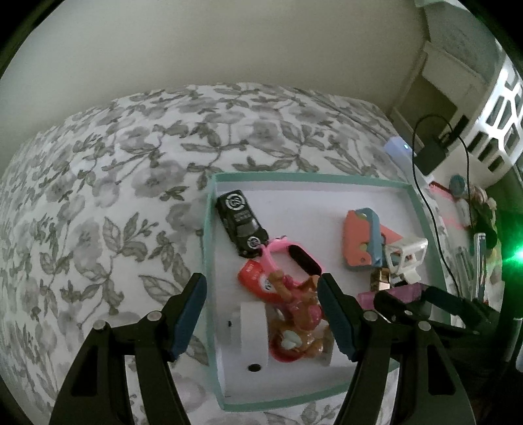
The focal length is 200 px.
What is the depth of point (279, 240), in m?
0.186
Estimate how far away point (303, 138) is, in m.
0.288
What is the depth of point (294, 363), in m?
0.153
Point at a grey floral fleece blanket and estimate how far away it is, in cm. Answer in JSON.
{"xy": [102, 199], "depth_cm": 20.8}
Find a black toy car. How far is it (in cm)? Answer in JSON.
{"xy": [245, 232], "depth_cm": 18.4}
